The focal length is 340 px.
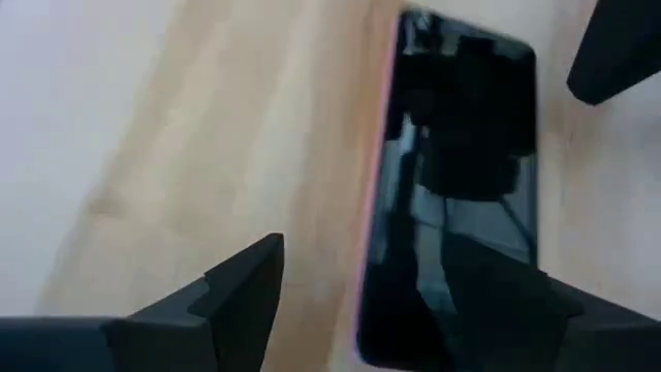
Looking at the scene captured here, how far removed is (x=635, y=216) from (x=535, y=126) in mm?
69

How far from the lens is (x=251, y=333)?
0.077 metres

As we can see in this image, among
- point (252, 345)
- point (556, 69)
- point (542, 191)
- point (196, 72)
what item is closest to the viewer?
point (252, 345)

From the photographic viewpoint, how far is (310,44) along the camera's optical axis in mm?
148

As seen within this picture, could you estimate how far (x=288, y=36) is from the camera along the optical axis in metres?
0.147

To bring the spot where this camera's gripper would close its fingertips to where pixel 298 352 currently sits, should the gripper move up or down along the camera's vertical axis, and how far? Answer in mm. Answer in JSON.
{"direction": "down", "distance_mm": 38}

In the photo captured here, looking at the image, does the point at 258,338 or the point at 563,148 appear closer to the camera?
the point at 258,338

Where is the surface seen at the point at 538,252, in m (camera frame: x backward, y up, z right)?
(-0.147, -0.028, 0.091)

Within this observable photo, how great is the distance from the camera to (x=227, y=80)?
135 mm

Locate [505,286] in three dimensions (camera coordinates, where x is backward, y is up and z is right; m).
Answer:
(-0.074, -0.022, 0.038)

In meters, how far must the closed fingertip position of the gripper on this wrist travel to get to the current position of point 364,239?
0.022

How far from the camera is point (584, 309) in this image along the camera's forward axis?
6.0 centimetres

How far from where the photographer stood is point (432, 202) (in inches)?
5.42

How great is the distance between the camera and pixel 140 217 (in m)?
0.115

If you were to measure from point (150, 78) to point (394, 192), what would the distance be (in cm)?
10.5

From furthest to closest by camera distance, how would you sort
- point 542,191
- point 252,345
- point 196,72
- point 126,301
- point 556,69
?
point 556,69, point 542,191, point 196,72, point 126,301, point 252,345

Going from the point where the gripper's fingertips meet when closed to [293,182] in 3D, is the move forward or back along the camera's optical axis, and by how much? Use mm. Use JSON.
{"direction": "forward", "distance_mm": 21}

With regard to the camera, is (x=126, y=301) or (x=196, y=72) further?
(x=196, y=72)

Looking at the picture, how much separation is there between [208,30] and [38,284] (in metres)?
0.110

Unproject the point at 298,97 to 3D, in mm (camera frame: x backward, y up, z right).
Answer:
(-141, 39, -15)

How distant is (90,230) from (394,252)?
107mm

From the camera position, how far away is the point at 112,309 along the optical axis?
0.107 metres

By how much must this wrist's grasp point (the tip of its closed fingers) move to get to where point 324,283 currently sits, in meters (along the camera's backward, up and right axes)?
(-0.014, -0.016, -0.013)

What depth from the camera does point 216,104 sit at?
0.432ft

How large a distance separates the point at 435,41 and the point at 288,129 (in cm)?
8.4

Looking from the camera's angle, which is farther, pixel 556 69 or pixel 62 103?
pixel 556 69

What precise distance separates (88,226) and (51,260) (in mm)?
14
